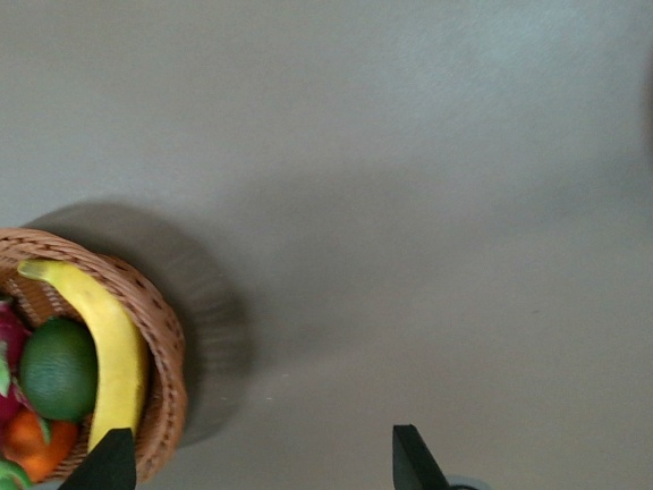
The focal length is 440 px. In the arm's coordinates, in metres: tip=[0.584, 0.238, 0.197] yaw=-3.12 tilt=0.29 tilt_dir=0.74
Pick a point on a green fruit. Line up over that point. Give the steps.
Green fruit: pixel (59, 369)
Where the gripper would land: (331, 275)
Gap right in the picture ~ -0.205 m
Gap up in the picture ~ -0.067 m
Picture right, in the arm's axes = (cos(yaw), sin(yaw)) = (cos(-3.12), sin(-3.12)) = (-1.000, -0.022)
Picture up, in the arm's axes = (-sin(yaw), cos(yaw)) = (0.022, -1.000)
Move = gap right * picture right + gap up * picture up = -0.205 * (-1.000, -0.022) + (-0.067) * (0.022, -1.000) = (0.204, 0.072) m
Goal = tip + move = (0.584, 0.238) + (0.204, 0.072) = (0.788, 0.310) m
Length of the move = sqrt(0.204**2 + 0.072**2) = 0.216 m
Lined up before moving (within 0.02 m)? 0.216 >= 0.02, so no
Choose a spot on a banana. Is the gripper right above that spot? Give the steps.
Banana: pixel (120, 343)
Where the gripper would land: (331, 275)
Gap right in the picture ~ -0.158 m
Gap up in the picture ~ -0.047 m
Picture right, in the arm's axes = (cos(yaw), sin(yaw)) = (cos(-3.12), sin(-3.12)) = (-1.000, -0.022)
Picture up, in the arm's axes = (-sin(yaw), cos(yaw)) = (0.022, -1.000)
Move = gap right * picture right + gap up * picture up = -0.158 * (-1.000, -0.022) + (-0.047) * (0.022, -1.000) = (0.157, 0.050) m
Goal = tip + move = (0.584, 0.238) + (0.157, 0.050) = (0.741, 0.288) m
Length of the move = sqrt(0.157**2 + 0.050**2) = 0.165 m
Lined up (within 0.02 m)? 0.165 >= 0.02, so no
